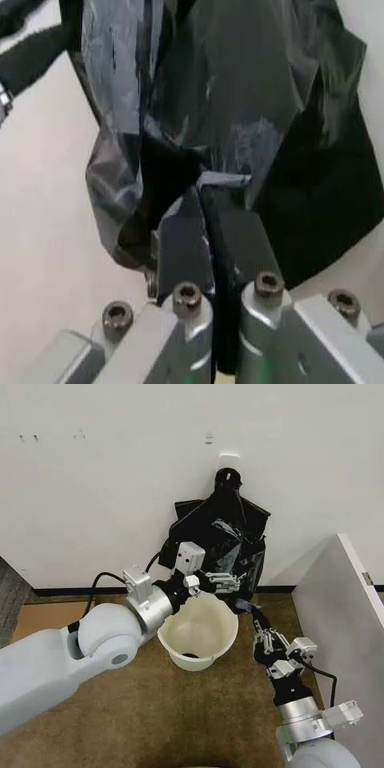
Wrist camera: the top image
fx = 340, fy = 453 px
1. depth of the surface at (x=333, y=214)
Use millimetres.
391mm
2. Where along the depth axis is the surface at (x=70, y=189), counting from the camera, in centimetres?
47.9cm
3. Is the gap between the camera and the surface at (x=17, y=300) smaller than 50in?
Yep
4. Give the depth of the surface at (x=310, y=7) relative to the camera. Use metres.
0.316m
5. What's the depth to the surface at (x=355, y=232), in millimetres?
403mm
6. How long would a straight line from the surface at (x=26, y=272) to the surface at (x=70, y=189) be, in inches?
6.6in
